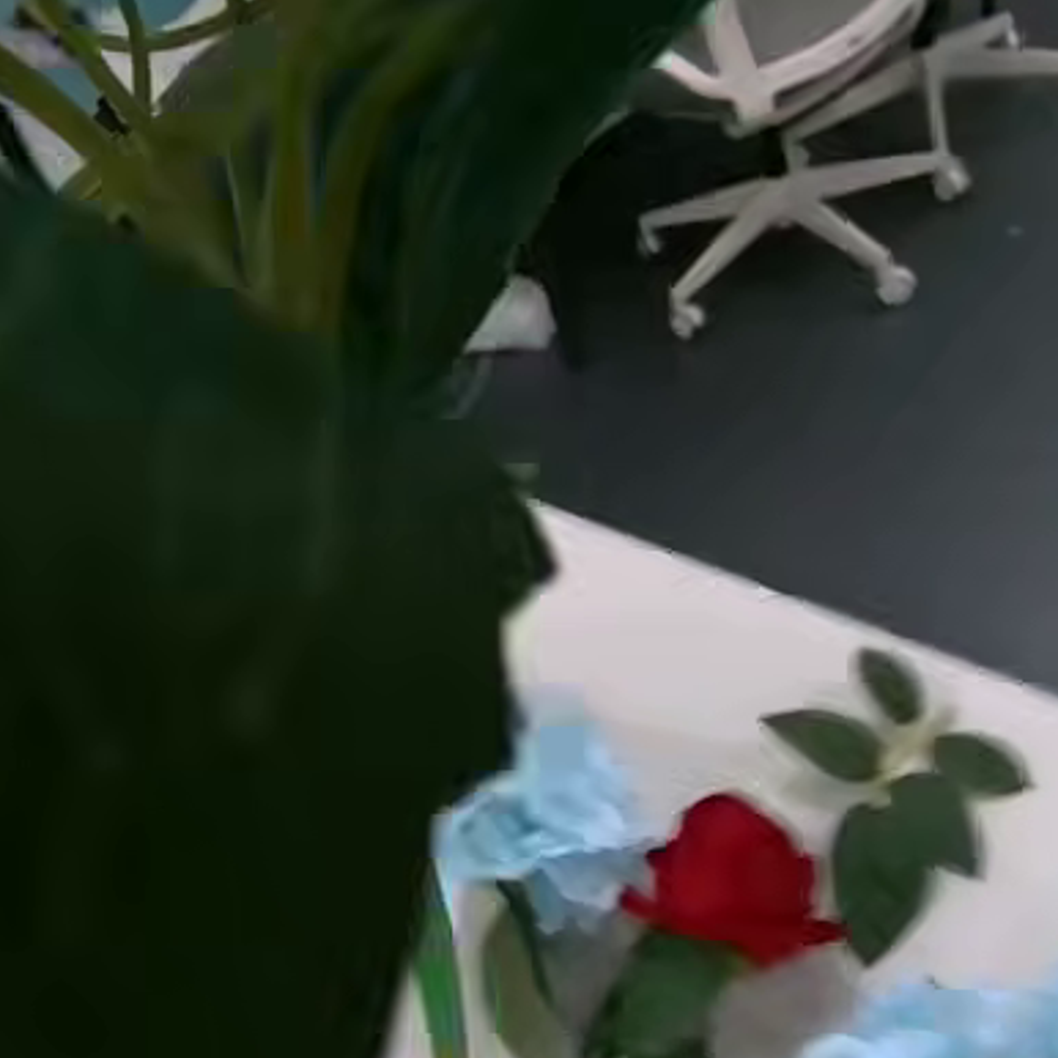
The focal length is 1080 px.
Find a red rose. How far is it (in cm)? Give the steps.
Pixel: (733, 872)
Endpoints: (669, 844), (812, 946)
Size in pixels = √((812 - 669)² + (946 - 844)²) = 176 px
Physical size ≈ 6.9 cm
Distance from the camera = focal length · physical size / size in pixels = 1080 · 6.9 / 176 = 42.3 cm
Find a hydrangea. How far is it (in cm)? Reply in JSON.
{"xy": [563, 818], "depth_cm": 46.3}
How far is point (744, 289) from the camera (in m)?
2.250
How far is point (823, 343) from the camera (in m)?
2.026
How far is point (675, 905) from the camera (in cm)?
42.9
